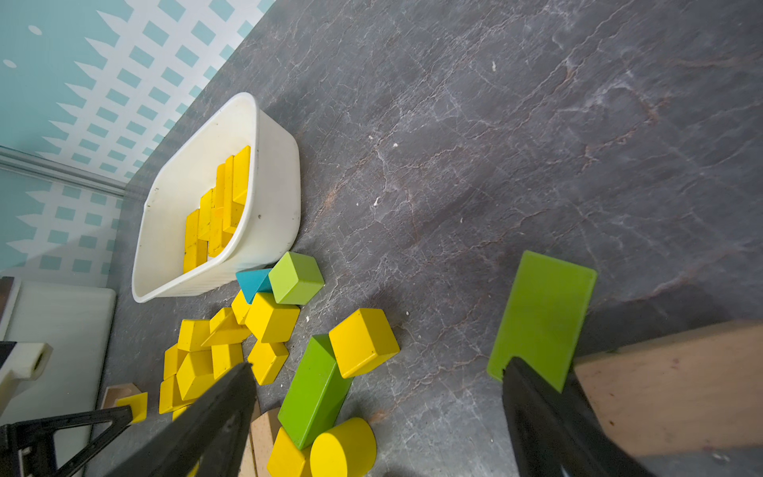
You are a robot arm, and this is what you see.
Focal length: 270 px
the yellow cylinder gripper-relative location = Left 0.7 in, down 3.6 in, forward 1.0 in
hand lateral shift for the yellow cube = Left 0.3 in
TCP to the yellow cube along tool axis = 2.2 in
